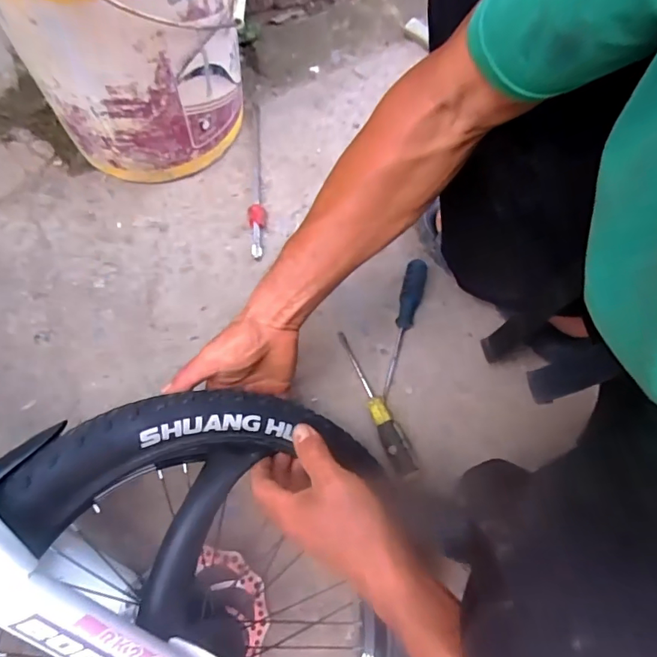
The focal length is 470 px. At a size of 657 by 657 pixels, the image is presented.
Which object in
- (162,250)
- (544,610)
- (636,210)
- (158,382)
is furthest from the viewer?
(162,250)

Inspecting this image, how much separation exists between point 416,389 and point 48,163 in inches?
24.57

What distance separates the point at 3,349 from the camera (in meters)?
0.579

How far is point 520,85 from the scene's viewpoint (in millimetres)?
296

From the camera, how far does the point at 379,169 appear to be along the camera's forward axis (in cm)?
36.8

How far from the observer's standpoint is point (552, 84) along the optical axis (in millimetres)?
292

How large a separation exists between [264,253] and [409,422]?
0.979 feet

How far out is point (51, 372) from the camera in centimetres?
57.1

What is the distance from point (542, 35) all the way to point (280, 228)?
44.5 cm

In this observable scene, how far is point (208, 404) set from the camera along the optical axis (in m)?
0.414

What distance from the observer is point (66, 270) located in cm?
62.0

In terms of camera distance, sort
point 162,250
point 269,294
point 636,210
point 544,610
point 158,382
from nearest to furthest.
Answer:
point 544,610
point 636,210
point 269,294
point 158,382
point 162,250

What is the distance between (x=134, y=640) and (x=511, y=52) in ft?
1.523

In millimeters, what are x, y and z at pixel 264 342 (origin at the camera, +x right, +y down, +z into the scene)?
(-61, 13, 441)

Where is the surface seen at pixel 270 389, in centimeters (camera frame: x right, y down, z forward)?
(-6.3, 6.5, 49.4)

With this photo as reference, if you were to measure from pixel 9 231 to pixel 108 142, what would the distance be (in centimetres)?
19.3

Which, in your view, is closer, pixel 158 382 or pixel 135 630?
pixel 135 630

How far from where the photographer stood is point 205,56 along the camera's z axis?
1.805 feet

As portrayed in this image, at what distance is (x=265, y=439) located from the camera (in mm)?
436

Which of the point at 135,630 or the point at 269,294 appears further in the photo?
the point at 269,294

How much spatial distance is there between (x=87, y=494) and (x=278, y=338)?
0.698ft

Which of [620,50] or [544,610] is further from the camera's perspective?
[620,50]

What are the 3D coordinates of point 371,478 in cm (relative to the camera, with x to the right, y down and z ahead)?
(4.1, 14.9, 47.7)
